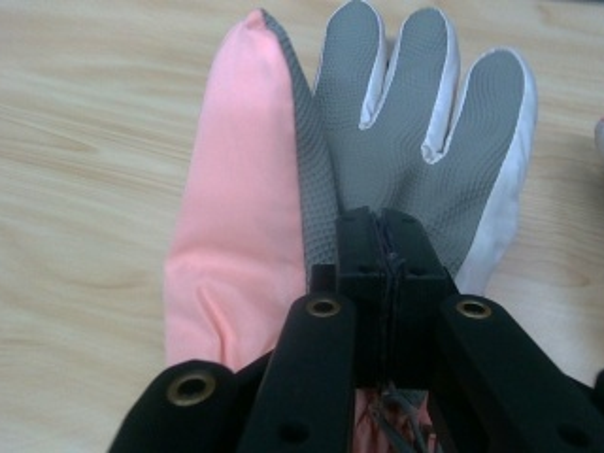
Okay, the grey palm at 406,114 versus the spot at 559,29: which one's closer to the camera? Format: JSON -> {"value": "grey palm at 406,114"}
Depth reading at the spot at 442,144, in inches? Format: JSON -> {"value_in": 5.7}
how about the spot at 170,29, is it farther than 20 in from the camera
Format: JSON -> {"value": false}
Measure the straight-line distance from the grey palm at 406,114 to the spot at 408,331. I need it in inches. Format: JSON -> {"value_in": 4.0}
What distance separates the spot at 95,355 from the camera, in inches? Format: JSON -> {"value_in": 7.2}
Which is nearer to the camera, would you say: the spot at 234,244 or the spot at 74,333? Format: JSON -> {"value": "spot at 234,244"}
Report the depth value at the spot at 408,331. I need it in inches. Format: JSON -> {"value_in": 3.1}
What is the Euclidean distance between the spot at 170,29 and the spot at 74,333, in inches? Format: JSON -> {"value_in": 8.3}
